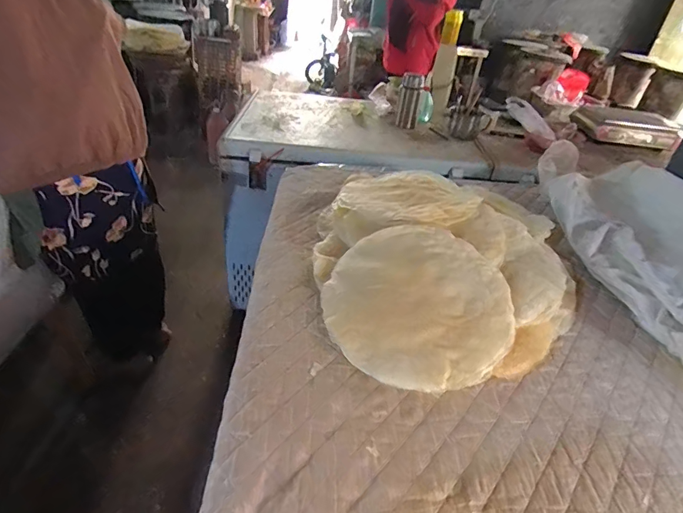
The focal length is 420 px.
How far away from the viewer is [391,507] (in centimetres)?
55.6

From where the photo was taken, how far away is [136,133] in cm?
115.0

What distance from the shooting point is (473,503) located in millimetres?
577

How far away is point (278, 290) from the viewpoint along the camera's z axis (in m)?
0.872

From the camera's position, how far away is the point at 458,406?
69.6cm

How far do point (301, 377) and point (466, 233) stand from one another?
1.605 ft

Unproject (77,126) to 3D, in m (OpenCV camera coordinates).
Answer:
(-0.610, -0.300, 0.980)

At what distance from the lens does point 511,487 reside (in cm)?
59.9

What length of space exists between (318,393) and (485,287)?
380 mm

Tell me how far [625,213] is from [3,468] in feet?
6.496

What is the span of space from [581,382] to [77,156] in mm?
1200

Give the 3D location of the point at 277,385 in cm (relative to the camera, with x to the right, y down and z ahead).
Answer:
(-10.5, 20.9, 68.9)

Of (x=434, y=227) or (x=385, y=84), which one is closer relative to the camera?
(x=434, y=227)

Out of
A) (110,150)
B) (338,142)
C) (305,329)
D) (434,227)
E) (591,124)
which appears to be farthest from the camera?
(591,124)

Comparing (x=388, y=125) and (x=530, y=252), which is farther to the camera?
(x=388, y=125)

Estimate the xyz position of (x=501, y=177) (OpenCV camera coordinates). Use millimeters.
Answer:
(541, -267, 1430)

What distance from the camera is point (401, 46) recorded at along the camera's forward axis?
91.90 inches

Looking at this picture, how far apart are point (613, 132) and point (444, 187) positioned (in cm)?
101.0

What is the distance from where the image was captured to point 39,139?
963 millimetres

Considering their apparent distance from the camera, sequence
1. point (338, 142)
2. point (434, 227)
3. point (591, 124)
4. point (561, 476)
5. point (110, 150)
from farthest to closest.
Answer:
1. point (591, 124)
2. point (338, 142)
3. point (110, 150)
4. point (434, 227)
5. point (561, 476)

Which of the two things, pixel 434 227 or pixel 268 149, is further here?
pixel 268 149

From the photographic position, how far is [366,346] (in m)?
0.753

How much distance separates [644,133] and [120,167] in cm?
191.7
